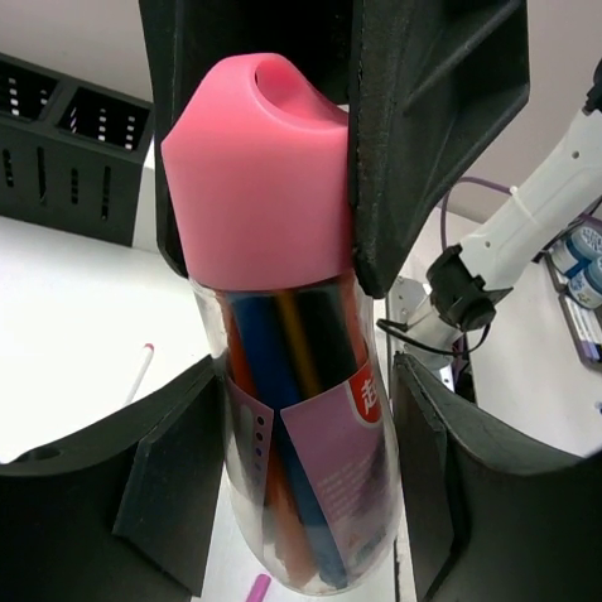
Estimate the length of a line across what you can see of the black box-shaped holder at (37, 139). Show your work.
Physical span ≈ 16.1 cm
Opposite edges: (16, 218), (52, 71)
Apparent span = √((52 - 16)² + (218 - 71)²) = 151 px
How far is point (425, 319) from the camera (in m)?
0.620
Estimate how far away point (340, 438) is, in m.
0.116
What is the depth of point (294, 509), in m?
0.122
